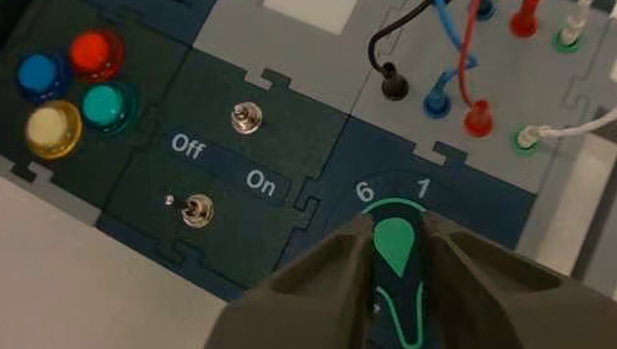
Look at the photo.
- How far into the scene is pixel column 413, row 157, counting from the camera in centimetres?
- 25.1 cm
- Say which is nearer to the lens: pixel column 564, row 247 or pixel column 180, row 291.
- Pixel column 564, row 247
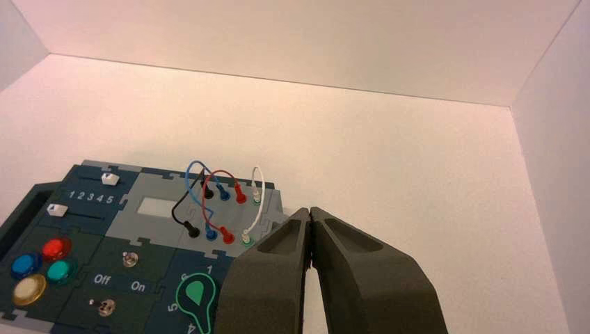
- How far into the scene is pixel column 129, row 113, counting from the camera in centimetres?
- 60.4 cm
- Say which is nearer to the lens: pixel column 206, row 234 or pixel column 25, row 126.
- Pixel column 206, row 234
